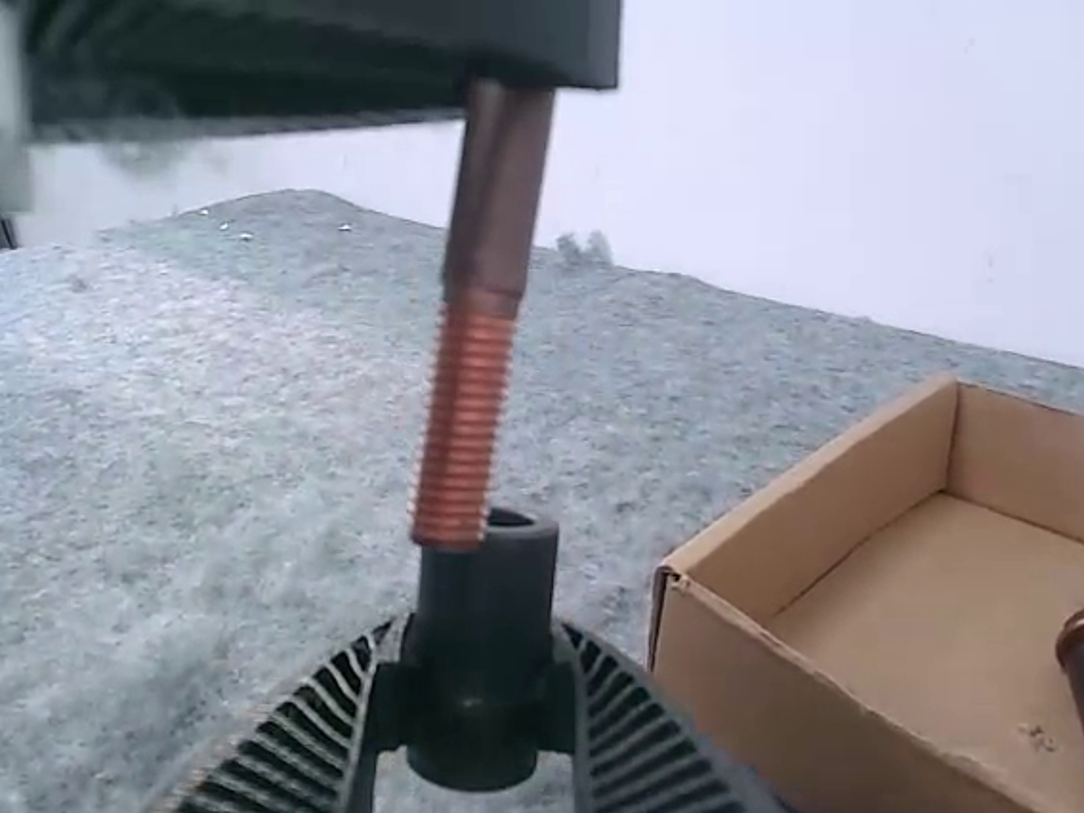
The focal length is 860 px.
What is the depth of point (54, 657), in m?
0.221
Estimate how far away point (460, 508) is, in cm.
9.7
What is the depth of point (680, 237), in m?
0.504
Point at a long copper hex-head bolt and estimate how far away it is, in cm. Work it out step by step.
Location: (506, 134)
Endpoints: (443, 547), (513, 89)
Apparent span = √((513 - 443)² + (547 - 89)²) = 463 px
True span ≈ 5.0 cm
Depth = focal length · true span / apparent span = 860 · 5.0 / 463 = 9.3 cm
